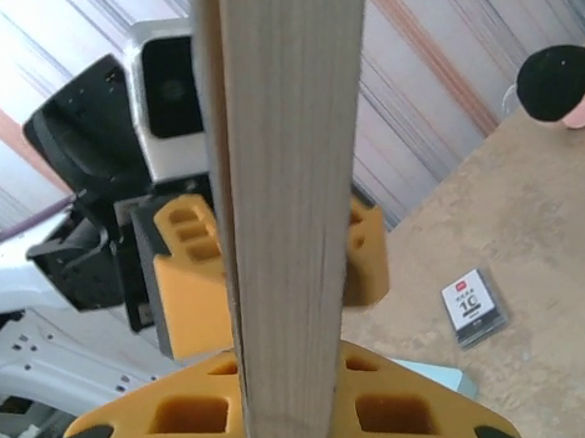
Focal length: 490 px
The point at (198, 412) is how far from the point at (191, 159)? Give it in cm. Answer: 13.4 cm.
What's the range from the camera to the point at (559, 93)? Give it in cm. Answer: 54.5 cm.
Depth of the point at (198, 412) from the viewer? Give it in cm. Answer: 7.4 cm.
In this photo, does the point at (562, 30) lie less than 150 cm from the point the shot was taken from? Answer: Yep.
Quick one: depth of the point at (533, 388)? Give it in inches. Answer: 16.0 in.
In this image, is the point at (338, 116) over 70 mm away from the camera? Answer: Nope.
